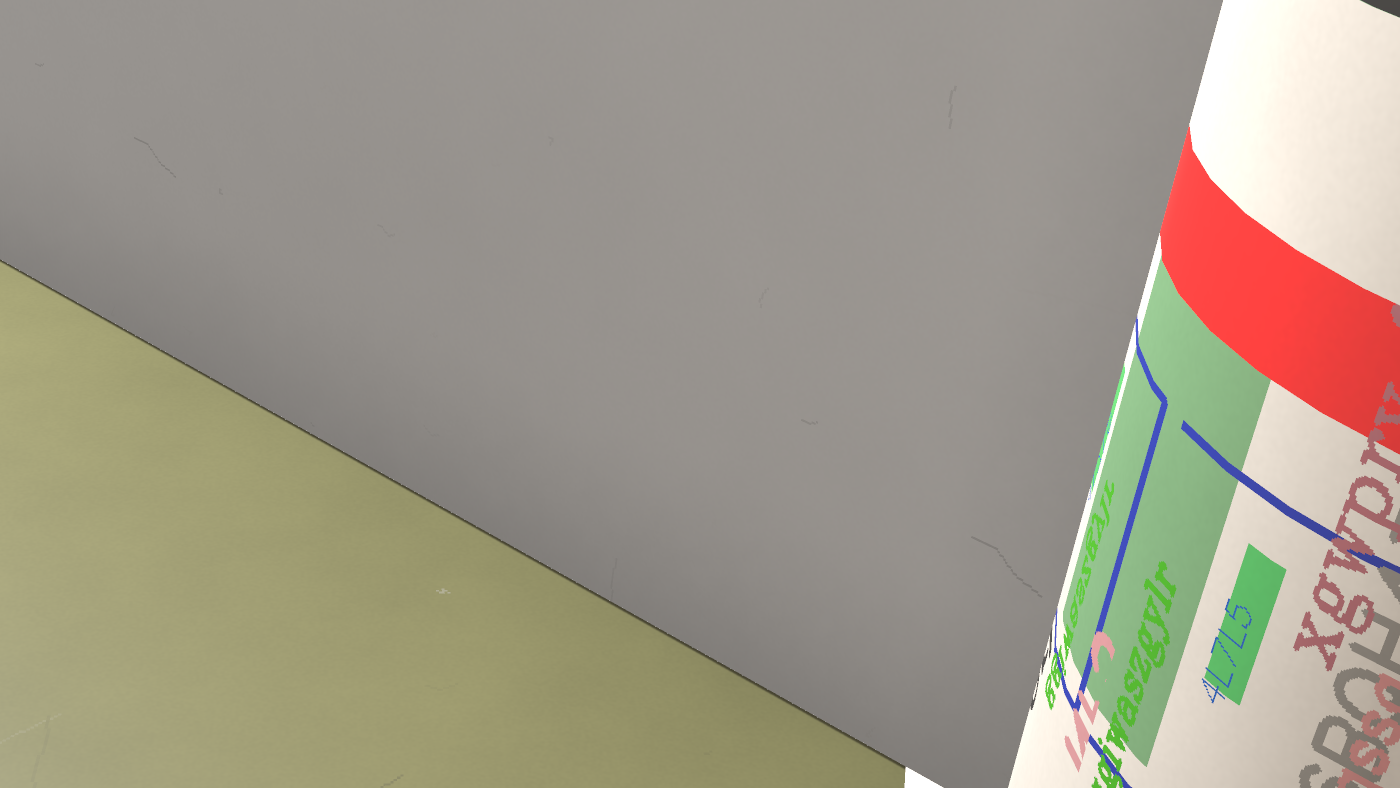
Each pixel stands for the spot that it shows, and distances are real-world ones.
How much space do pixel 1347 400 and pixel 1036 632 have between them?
0.405ft

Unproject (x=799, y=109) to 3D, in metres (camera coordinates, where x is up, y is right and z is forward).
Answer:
(0.042, 0.015, 0.260)

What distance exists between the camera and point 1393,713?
151 millimetres

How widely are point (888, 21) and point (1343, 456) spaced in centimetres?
11.7

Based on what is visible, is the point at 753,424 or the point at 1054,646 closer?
the point at 1054,646

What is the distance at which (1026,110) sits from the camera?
0.780 ft

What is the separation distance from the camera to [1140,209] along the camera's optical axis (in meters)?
0.233

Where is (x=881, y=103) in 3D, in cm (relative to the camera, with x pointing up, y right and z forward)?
(4.2, 2.6, 25.1)

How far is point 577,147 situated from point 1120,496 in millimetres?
137

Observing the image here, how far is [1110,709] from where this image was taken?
0.591 feet

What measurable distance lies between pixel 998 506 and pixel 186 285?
190mm

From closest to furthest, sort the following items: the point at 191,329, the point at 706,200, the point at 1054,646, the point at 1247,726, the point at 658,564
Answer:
the point at 1247,726 < the point at 1054,646 < the point at 706,200 < the point at 658,564 < the point at 191,329

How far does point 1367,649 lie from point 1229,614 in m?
0.014

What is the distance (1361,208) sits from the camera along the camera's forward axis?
0.143 m

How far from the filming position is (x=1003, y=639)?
26.9cm

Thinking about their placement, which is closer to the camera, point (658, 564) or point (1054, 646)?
point (1054, 646)

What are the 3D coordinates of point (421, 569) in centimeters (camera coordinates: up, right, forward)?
(-3.2, -5.1, 32.3)

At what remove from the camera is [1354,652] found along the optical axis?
15.2 cm

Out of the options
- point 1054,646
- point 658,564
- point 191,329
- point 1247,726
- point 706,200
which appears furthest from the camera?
point 191,329

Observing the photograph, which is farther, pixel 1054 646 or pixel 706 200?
pixel 706 200

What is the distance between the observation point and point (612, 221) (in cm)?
29.0

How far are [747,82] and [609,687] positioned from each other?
10.6 cm

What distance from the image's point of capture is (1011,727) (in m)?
0.274
